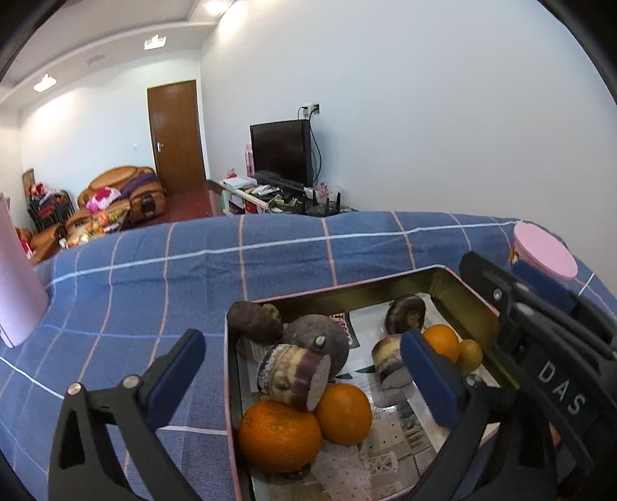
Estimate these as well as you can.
Input: Is the metal tin near (x=479, y=305) at a shallower depth than the round purple fruit near (x=317, y=338)?
[A] Yes
[B] No
Output: [B] No
Input: How far is the dark wrinkled fruit near (x=255, y=320) from where the picture was taken?
[A] 22.2 centimeters
[B] 14.7 centimeters
Output: [B] 14.7 centimeters
Input: Okay, how far behind pixel (x=241, y=360) does pixel (x=459, y=177) sit?
[A] 61.5 centimeters
[B] 29.7 centimeters
Output: [A] 61.5 centimeters
Input: What's the z-distance of pixel (x=182, y=222) from the camera?
[A] 54.9 centimeters
[B] 12.1 centimeters
[C] 5.7 centimeters
[D] 25.7 centimeters
Output: [D] 25.7 centimeters
